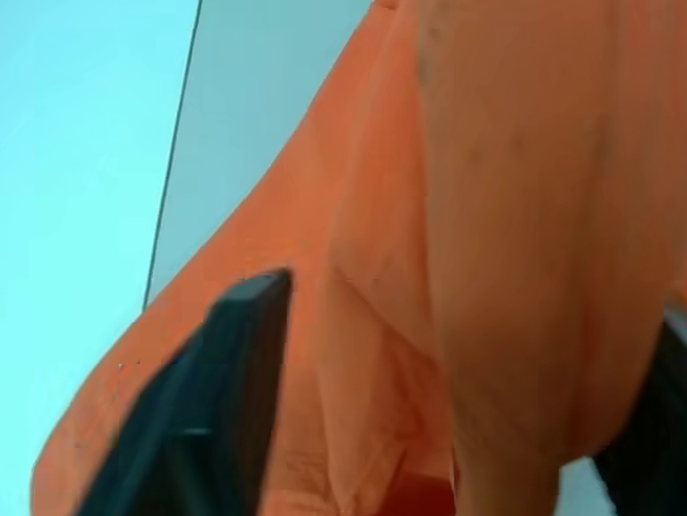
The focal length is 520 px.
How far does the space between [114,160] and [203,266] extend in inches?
4.83

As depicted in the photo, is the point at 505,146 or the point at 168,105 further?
the point at 168,105

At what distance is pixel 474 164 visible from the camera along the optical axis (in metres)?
0.071

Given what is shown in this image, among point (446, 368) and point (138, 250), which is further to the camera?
point (138, 250)

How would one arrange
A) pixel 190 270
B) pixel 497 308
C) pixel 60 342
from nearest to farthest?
1. pixel 497 308
2. pixel 190 270
3. pixel 60 342

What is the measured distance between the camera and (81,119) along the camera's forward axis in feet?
0.999

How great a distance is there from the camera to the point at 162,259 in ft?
0.822

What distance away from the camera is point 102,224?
10.69 inches

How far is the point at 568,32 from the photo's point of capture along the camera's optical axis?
0.225ft

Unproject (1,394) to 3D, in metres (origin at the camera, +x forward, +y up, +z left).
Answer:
(0.260, -0.068, 0.169)

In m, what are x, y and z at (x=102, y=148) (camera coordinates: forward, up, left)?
(0.290, 0.061, 0.133)

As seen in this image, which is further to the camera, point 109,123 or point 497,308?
point 109,123

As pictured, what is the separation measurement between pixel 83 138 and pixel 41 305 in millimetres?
98

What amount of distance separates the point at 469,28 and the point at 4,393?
282 mm

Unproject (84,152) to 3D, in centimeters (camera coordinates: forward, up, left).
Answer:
(29.5, 5.9, 14.5)

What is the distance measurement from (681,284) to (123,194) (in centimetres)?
25.3

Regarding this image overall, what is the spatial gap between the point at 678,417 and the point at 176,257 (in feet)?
0.730

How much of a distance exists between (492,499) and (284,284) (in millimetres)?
48

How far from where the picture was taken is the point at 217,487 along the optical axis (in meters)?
0.067

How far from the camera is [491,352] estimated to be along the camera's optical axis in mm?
65

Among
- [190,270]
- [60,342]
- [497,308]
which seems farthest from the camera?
[60,342]

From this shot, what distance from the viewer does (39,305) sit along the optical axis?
27.0 centimetres

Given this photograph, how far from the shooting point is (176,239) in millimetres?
251
